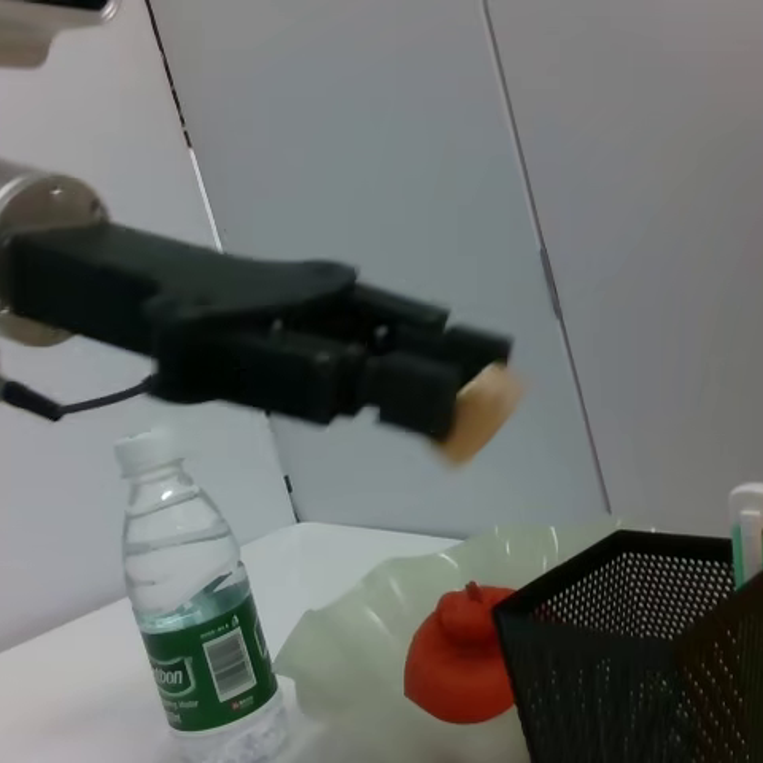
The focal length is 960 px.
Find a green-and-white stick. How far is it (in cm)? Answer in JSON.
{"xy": [752, 536], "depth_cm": 30.2}
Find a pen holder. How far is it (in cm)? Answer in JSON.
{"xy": [665, 652], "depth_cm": 26.7}
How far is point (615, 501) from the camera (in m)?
0.636
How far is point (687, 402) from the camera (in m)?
0.569
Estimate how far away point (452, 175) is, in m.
0.667
